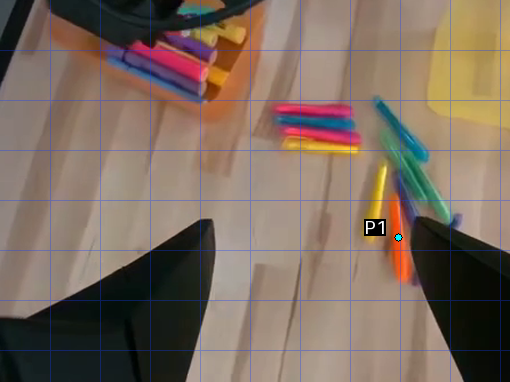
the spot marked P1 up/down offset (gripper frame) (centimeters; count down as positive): 13.6
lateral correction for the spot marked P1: right
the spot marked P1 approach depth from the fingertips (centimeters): 23.3
